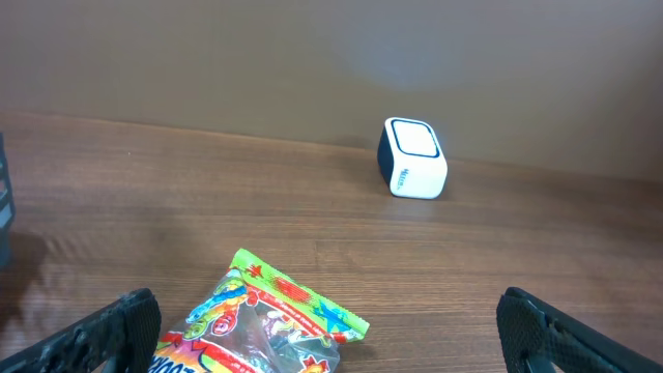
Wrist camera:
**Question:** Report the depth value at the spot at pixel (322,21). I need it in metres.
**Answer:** 0.532 metres.

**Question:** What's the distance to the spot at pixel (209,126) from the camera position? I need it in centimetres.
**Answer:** 60.0 centimetres.

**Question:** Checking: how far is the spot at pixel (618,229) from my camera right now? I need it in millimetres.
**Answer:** 576 millimetres.

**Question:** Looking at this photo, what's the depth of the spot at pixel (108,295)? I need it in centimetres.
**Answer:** 28.5 centimetres.

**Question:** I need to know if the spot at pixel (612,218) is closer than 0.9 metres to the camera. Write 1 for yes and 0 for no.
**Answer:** 1

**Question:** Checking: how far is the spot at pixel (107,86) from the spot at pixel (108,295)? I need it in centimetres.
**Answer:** 40.1 centimetres.

